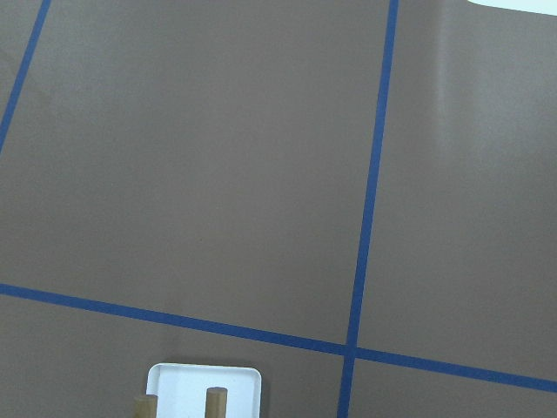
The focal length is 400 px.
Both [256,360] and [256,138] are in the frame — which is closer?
[256,360]

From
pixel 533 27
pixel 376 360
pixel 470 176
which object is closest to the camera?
pixel 376 360

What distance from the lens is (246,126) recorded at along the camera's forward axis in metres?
0.436

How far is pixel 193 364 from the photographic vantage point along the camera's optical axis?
388mm

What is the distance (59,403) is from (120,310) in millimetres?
101

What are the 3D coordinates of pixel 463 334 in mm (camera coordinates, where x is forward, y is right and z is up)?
(390, 178, -119)

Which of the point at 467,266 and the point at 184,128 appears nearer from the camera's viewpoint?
the point at 467,266

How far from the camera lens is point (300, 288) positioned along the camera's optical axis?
1.315 ft

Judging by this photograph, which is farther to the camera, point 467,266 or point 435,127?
point 435,127

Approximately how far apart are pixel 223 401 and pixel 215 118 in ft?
0.923

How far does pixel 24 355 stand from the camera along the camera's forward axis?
0.392m

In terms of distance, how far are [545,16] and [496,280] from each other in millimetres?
310

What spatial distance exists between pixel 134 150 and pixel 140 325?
181mm

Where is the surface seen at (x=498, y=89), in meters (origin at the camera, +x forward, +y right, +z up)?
(0.440, 0.239, 0.133)

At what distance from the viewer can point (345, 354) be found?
388 mm

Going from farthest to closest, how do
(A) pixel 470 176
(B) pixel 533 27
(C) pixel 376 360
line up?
1. (B) pixel 533 27
2. (A) pixel 470 176
3. (C) pixel 376 360

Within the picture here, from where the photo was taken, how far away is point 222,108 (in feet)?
1.445

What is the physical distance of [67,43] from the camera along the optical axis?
0.460 meters

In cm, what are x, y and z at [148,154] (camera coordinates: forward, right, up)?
(43.1, -13.9, 6.0)

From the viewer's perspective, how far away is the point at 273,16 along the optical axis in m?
0.462

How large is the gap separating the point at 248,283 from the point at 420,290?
0.170m

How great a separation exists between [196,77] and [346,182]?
7.98 inches

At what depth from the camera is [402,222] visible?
0.412m
